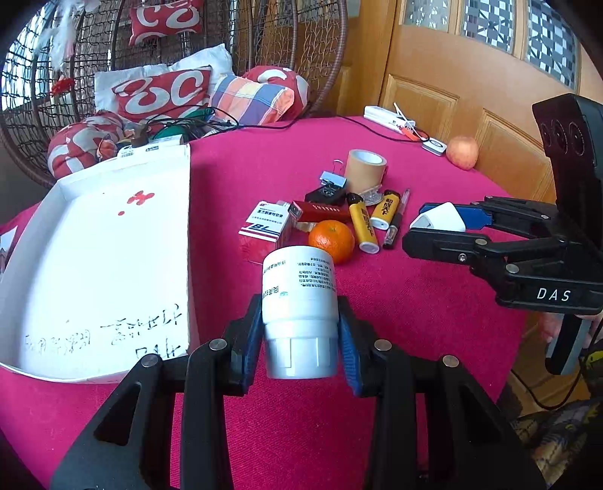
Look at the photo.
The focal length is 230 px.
am i right that the white pill bottle located at column 298, row 297 is further from camera than the apple located at column 461, row 150
(A) No
(B) Yes
Answer:
A
am i right that the spot at pixel column 146, row 78 is further from camera than the spot at pixel column 278, row 416
(A) Yes
(B) No
Answer:
A
am i right that the spot at pixel column 465, row 81 is further from camera than the spot at pixel column 378, row 182
(A) Yes
(B) No
Answer:
A
am i right that the spot at pixel column 161, row 88 is further from camera than the spot at pixel column 337, row 268
(A) Yes
(B) No
Answer:
A
please estimate depth for the spot at pixel column 246, row 409
(A) 3 centimetres
(B) 12 centimetres
(C) 6 centimetres
(D) 2 centimetres
Answer:
B
So how far is the spot at pixel column 378, row 182 from the white pill bottle located at column 298, row 297?
(A) 39 centimetres
(B) 24 centimetres
Answer:
B
